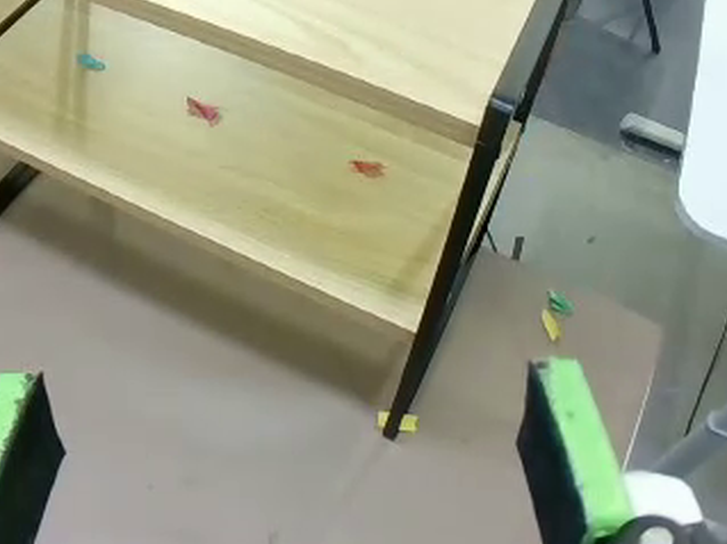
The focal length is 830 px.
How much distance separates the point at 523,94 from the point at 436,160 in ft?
0.789

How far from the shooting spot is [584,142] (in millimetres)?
1938

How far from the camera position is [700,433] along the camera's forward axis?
3.815 feet

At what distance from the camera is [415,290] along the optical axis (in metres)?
0.514

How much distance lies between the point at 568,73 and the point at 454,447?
1639 mm

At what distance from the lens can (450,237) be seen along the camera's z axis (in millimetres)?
403

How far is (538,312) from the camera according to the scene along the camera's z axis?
70.4 cm

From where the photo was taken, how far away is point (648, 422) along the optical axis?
5.057ft

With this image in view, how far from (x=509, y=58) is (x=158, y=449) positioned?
1.297ft

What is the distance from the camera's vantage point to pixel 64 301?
2.153 ft

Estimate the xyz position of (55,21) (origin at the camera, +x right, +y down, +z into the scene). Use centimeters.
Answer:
(-24.8, -20.2, 61.4)

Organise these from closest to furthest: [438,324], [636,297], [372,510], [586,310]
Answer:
1. [438,324]
2. [372,510]
3. [586,310]
4. [636,297]

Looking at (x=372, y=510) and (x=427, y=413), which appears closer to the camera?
(x=372, y=510)

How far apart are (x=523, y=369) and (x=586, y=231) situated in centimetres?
118.8

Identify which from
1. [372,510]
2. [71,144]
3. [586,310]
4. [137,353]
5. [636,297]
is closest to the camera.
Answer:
[71,144]

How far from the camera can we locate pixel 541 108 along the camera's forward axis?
198.7 cm

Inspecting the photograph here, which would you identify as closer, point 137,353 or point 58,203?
point 137,353

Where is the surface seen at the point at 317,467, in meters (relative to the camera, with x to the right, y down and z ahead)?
(-0.032, 0.148, 0.608)

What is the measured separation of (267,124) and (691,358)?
133.0 cm

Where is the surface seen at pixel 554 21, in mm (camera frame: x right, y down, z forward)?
(93, -117, 373)

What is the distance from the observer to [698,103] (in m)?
0.890

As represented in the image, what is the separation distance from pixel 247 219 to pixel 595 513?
0.446 m

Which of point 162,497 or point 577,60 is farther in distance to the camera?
point 577,60
